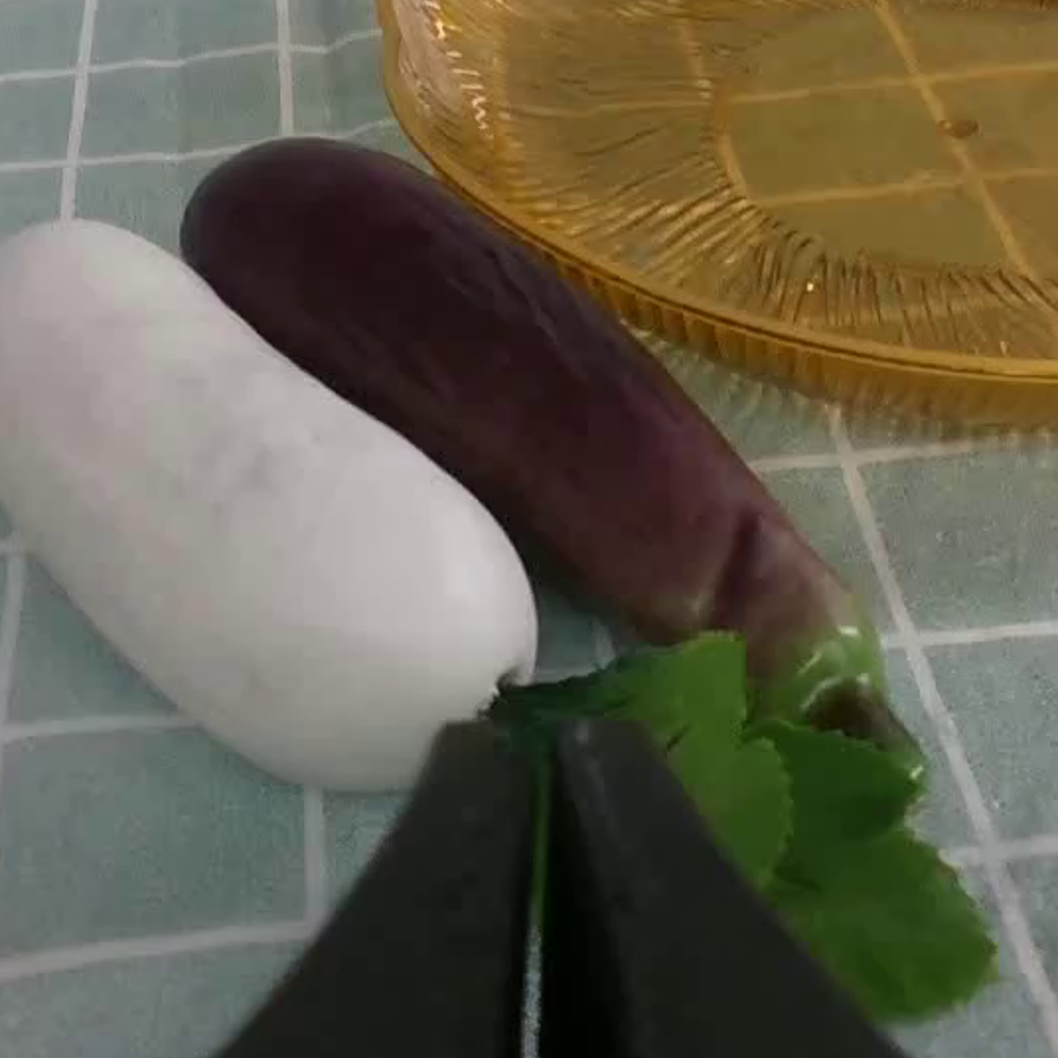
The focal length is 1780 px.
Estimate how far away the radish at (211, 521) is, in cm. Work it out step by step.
True span ≈ 4.6 cm
Edges: (114, 644), (321, 385)
Apparent span = sqrt((321 - 114)^2 + (644 - 385)^2) = 332 px
Depth = focal length * true span / apparent span = 1780 * 4.6 / 332 = 24.7 cm
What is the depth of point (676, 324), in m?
0.30
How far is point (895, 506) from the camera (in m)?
0.30
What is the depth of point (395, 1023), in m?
0.08
